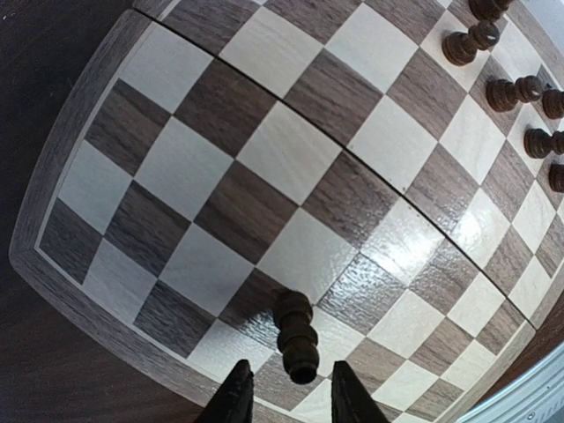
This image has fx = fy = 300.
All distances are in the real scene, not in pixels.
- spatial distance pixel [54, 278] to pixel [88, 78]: 9.5 cm.
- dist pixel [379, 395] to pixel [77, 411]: 22.3 cm.
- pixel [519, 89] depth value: 9.0 cm.
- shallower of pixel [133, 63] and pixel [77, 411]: Pixel [133, 63].
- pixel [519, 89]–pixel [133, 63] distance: 16.0 cm.
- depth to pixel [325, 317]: 12.4 cm.
